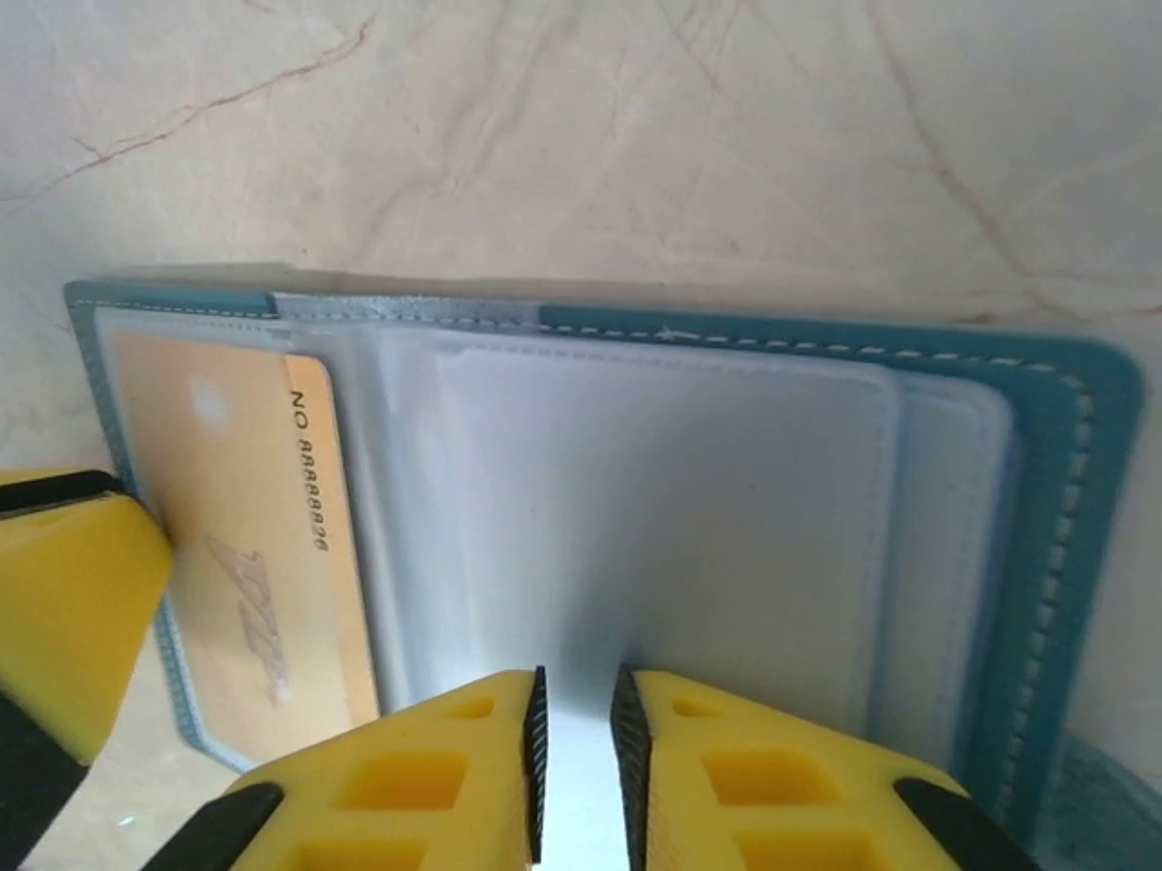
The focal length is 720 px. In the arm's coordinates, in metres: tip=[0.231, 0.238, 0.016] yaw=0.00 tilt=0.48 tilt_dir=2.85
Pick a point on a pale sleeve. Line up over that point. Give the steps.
Pale sleeve: pixel (672, 508)
Spot straight below the gripper: (603, 680)
Offset right in the image ≈ 0.009 m
Offset up in the image ≈ 0.028 m
Image right, in the arm's axes = (cos(yaw), sin(yaw)) = (cos(0.00), sin(0.00)) = (1.000, 0.000)
Image up, in the arm's axes = (-sin(yaw), cos(yaw)) = (0.000, 1.000)
Move = offset right × image right + offset up × image up = 0.009 × (1.000, 0.000) + 0.028 × (0.000, 1.000) = (0.009, 0.028) m
Target = tip + move = (0.231, 0.238) + (0.009, 0.028) = (0.240, 0.266) m
Length of the move = √(0.009² + 0.028²) = 0.029 m
Lined up before moving (within 0.02 m)? 0.029 ≥ 0.02, so no
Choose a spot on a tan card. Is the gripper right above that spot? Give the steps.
Tan card: pixel (236, 545)
Spot straight below the gripper: (603, 680)
Offset right in the image ≈ -0.071 m
Offset up in the image ≈ 0.006 m
Image right, in the arm's axes = (cos(yaw), sin(yaw)) = (cos(0.00), sin(0.00)) = (1.000, 0.000)
Image up, in the arm's axes = (-sin(yaw), cos(yaw)) = (0.000, 1.000)
Move = offset right × image right + offset up × image up = -0.071 × (1.000, 0.000) + 0.006 × (0.000, 1.000) = (-0.071, 0.006) m
Target = tip + move = (0.231, 0.238) + (-0.071, 0.006) = (0.160, 0.244) m
Length of the move = √((-0.071)² + 0.006²) = 0.071 m
Lined up (within 0.02 m)? 0.071 ≥ 0.02, so no
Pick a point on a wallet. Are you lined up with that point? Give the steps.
Wallet: pixel (1072, 545)
Spot straight below the gripper: (603, 680)
Offset right in the image ≈ 0.049 m
Offset up in the image ≈ 0.032 m
Image right, in the arm's axes = (cos(yaw), sin(yaw)) = (cos(0.00), sin(0.00)) = (1.000, 0.000)
Image up, in the arm's axes = (-sin(yaw), cos(yaw)) = (0.000, 1.000)
Move = offset right × image right + offset up × image up = 0.049 × (1.000, 0.000) + 0.032 × (0.000, 1.000) = (0.049, 0.032) m
Target = tip + move = (0.231, 0.238) + (0.049, 0.032) = (0.280, 0.270) m
Length of the move = √(0.049² + 0.032²) = 0.059 m
Lined up (within 0.02 m)? 0.059 ≥ 0.02, so no
